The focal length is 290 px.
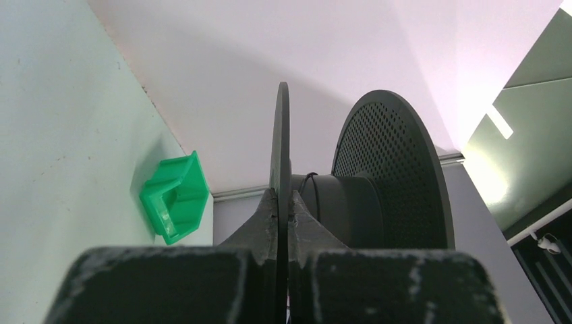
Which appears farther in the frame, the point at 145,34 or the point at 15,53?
the point at 145,34

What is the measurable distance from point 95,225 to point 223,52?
0.41m

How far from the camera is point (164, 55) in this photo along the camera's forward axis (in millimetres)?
608

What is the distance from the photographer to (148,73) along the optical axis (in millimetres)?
637

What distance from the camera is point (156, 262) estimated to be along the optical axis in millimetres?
34

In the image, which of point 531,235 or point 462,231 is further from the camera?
point 531,235

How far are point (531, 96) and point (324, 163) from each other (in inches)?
28.84

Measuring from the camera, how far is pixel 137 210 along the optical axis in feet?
1.74

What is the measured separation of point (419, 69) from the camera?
0.72m

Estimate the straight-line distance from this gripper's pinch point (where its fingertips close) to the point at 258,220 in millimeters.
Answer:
47

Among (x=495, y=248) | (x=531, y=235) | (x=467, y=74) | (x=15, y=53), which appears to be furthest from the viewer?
(x=531, y=235)

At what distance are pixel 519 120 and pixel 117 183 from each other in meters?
1.30

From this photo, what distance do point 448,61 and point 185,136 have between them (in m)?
0.71

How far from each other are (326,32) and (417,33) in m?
0.21

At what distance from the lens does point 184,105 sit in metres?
0.72

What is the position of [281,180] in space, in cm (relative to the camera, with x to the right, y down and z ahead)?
(-0.3, 0.7, 11.6)

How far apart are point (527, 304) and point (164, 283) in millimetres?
1083

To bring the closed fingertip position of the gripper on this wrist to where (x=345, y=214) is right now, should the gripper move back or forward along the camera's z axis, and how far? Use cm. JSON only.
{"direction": "forward", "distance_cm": 2.3}

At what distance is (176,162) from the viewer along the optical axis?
2.090 feet

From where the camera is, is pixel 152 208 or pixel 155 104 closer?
pixel 152 208

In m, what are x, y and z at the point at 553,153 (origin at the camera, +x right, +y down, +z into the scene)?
(1.207, -0.040, 1.305)

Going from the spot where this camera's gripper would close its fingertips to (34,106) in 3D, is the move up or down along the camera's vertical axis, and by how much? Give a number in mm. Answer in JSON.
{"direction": "up", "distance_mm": 86}

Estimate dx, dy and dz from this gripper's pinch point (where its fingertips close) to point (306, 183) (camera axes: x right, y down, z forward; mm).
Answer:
(14, -6, 38)

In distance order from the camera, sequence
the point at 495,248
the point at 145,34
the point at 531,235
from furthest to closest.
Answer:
the point at 531,235
the point at 495,248
the point at 145,34

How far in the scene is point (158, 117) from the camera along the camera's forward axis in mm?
692

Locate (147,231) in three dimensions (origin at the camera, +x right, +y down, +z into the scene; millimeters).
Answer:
(-270, 133, 554)

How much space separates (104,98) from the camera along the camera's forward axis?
0.49m
